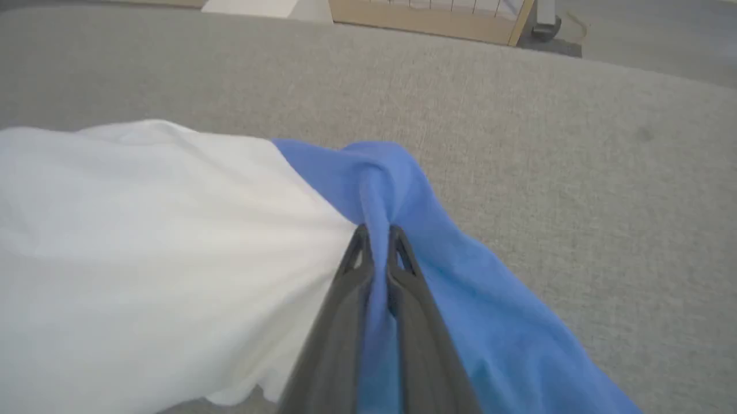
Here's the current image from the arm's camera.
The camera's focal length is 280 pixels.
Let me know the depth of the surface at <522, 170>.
6.3 in.
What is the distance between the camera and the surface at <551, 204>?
5.9 in.
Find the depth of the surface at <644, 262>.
5.4 in.
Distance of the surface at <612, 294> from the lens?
5.1 in.
